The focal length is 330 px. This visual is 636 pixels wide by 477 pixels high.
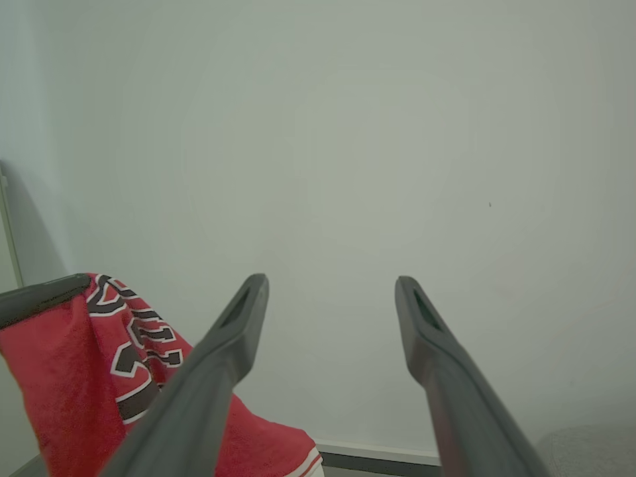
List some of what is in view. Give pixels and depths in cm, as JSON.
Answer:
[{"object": "hanging jersey", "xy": [111, 370], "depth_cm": 19.0}]

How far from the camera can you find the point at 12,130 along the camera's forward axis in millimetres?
866

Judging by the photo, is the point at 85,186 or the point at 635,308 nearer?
the point at 635,308

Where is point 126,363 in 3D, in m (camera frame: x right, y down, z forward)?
(-0.116, 0.075, 0.195)

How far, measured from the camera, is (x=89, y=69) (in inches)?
29.82

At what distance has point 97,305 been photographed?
0.667ft

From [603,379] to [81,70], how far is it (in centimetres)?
125.5

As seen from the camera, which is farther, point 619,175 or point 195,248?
point 195,248

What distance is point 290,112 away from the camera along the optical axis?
2.113 feet

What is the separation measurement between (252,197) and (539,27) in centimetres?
57.6

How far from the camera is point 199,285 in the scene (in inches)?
30.47

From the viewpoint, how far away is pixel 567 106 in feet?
1.65

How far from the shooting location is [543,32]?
498 millimetres

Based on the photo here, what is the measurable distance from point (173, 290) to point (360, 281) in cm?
46.1

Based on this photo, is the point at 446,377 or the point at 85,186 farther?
the point at 85,186

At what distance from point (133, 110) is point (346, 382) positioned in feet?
2.49

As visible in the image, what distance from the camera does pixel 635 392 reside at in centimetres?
52.6

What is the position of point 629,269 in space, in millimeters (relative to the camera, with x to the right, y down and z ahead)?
(525, 51, 506)
